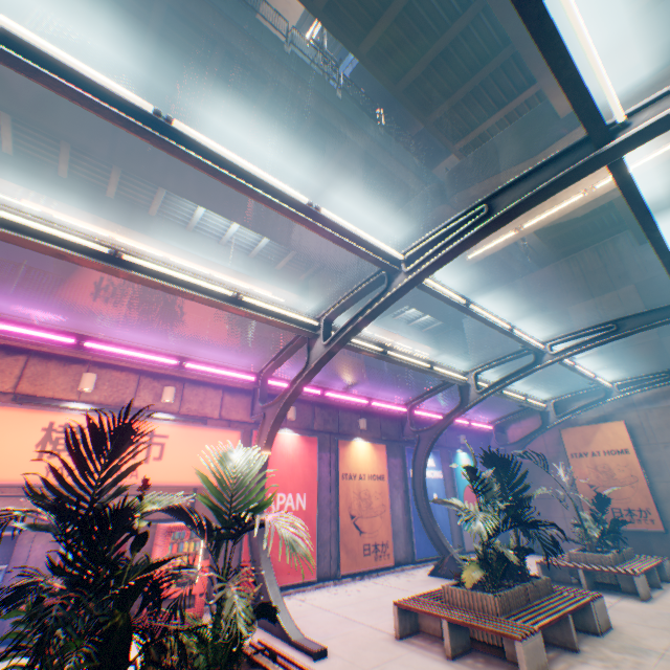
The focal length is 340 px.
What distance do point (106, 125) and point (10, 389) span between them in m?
9.00

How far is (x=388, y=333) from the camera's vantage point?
26.0m

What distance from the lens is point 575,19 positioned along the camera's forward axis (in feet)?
10.9

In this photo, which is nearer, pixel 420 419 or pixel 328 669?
pixel 328 669

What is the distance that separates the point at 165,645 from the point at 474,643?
5.90m

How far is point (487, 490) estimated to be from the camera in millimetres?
7375

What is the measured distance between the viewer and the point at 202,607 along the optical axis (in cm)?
768

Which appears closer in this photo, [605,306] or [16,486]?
[16,486]

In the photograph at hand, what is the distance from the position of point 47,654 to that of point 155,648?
956 mm

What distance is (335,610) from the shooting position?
27.6 feet

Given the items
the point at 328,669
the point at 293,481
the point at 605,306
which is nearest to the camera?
the point at 328,669

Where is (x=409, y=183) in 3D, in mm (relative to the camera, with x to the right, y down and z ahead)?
(3467, -7006, 15516)

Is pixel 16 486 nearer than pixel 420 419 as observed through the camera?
Yes

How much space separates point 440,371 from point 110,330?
10.5 meters

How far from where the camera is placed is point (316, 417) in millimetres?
12750

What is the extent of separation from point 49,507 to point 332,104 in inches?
591

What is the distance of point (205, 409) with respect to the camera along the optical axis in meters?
10.2

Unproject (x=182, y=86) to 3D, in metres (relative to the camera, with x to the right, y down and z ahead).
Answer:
(-5.33, -8.70, 11.72)

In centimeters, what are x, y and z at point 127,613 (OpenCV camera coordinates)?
(-188, 253, 303)

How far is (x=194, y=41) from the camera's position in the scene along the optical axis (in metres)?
10.7

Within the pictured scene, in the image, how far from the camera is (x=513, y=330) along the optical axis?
9.80 m

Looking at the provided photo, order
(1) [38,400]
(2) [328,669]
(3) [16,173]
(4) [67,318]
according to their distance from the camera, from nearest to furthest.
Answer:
(2) [328,669] → (1) [38,400] → (4) [67,318] → (3) [16,173]

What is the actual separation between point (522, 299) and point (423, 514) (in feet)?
48.5
